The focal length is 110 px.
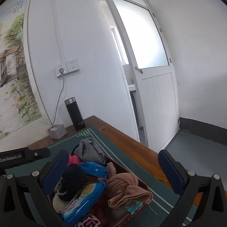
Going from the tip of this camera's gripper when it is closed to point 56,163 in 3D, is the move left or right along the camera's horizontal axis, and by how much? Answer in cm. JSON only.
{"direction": "left", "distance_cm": 5.1}

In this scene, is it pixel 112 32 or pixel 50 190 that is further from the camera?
pixel 112 32

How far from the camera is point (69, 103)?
0.569 meters

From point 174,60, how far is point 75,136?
1417 millimetres

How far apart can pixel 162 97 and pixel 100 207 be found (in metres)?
1.102

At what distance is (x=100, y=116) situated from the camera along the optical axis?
829 mm

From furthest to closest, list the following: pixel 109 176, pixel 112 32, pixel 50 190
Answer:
1. pixel 112 32
2. pixel 109 176
3. pixel 50 190

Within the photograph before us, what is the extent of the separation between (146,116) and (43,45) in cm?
101.1

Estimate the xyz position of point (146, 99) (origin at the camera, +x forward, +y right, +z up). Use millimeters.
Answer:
(883, 277, 119)

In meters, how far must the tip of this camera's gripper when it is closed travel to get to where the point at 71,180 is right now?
0.099

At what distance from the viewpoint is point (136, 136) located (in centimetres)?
103.5

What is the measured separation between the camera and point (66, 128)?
0.679m

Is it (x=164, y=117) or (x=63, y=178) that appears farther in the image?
(x=164, y=117)

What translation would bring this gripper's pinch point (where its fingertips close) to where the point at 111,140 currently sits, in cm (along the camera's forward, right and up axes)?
(29.0, -0.7, -6.6)

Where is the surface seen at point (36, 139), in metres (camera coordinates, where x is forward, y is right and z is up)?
(0.617, -0.565, -0.181)

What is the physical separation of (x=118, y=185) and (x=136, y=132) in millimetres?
914

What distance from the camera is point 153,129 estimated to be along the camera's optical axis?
1006 mm

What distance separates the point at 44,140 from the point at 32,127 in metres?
0.150

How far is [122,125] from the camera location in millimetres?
935

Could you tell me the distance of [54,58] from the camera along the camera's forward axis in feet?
1.950

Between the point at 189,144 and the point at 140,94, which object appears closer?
the point at 140,94

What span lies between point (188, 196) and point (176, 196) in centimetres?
17.9

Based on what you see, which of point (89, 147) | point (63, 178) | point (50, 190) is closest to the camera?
point (50, 190)

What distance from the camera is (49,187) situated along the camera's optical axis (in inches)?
2.24

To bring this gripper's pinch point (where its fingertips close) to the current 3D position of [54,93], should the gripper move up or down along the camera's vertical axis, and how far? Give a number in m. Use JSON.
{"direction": "up", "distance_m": 0.182}

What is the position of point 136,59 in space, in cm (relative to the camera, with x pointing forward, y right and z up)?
(79.3, 18.8, 45.0)

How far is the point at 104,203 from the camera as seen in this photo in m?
0.162
